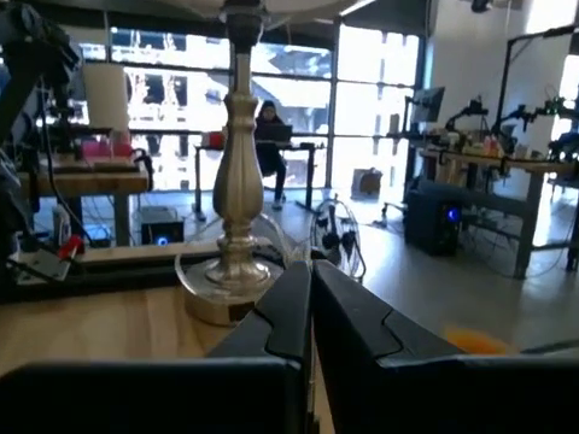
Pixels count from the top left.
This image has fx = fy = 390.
- straight-line distance the spot at pixel (463,91) to the spot at pixel (326,163) (m): 1.87
- depth of the spot at pixel (463,91) (m): 4.73
- lens-to-spot at pixel (326,163) distance (m): 5.13
- estimated depth of the spot at pixel (139,30) (m): 4.35
- camera-nearest of the spot at pixel (44,374) and the spot at pixel (335,246): spot at pixel (44,374)
- viewer distance to the spot at pixel (291,273) (m): 0.10
- the spot at pixel (183,205) depth value (m): 4.34
